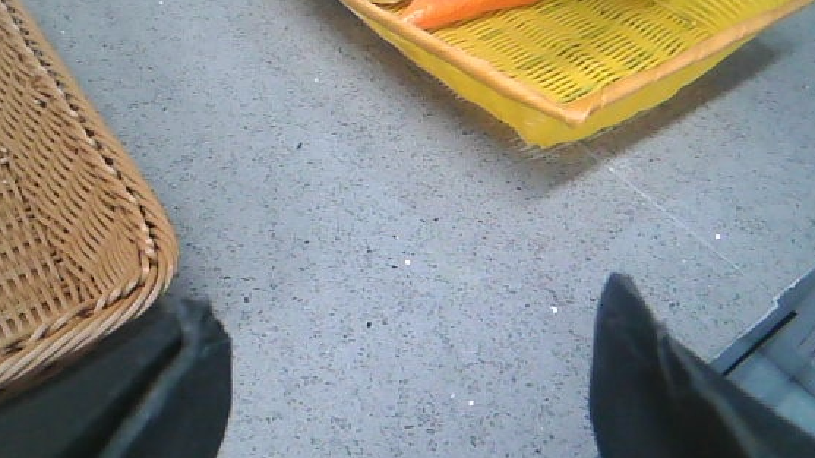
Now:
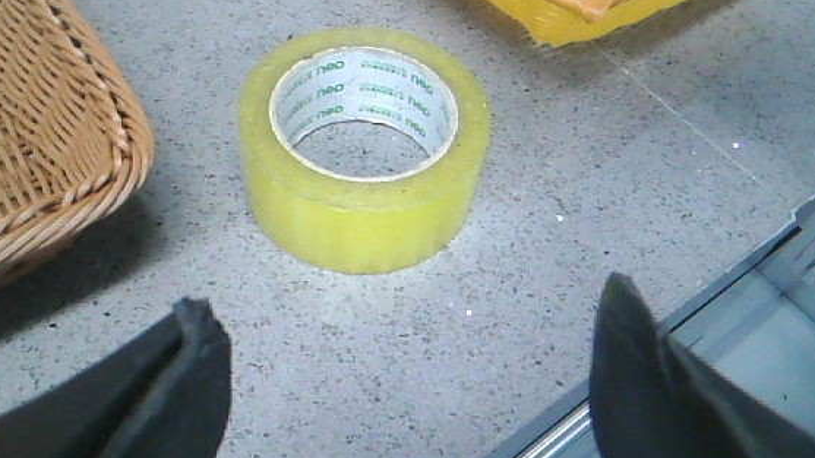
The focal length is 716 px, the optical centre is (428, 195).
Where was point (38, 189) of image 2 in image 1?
[68, 294]
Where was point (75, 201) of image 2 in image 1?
[107, 306]
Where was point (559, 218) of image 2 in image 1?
[554, 310]
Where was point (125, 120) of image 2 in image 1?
[152, 230]
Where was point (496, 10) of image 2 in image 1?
[489, 116]
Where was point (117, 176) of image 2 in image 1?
[145, 282]
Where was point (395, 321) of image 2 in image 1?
[400, 413]
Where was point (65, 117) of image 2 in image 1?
[95, 228]
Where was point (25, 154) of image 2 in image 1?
[56, 262]
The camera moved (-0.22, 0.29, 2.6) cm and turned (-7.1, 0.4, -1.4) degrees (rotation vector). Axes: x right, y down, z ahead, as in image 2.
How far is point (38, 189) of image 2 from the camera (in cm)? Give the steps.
Match in image 1: (68, 294)
Lens distortion: small
Without the rotation = (68, 294) rotated by (7.1, -0.4, 1.4) degrees = (64, 196)
Disparity in x = 64 - 38 = 26 px
Pixels from centre = 64 - 428 = -364 px
Depth = (focal length * move right - pixels from centre * move ahead) / disparity = (716 * (-0.22) - (-364) * 2.6) / 26 = (-157.52 - (-946.4)) / 26 = 788.88 / 26 = 30.3 cm
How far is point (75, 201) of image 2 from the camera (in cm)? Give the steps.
Match in image 1: (107, 306)
Lens distortion: small
Without the rotation = (107, 306) rotated by (7.1, -0.4, 1.4) degrees = (103, 209)
Disparity in x = 103 - 75 = 28 px
Pixels from centre = 103 - 428 = -325 px
Depth = (focal length * move right - pixels from centre * move ahead) / disparity = (716 * (-0.22) - (-325) * 2.6) / 28 = (-157.52 - (-845)) / 28 = 687.48 / 28 = 24.6 cm
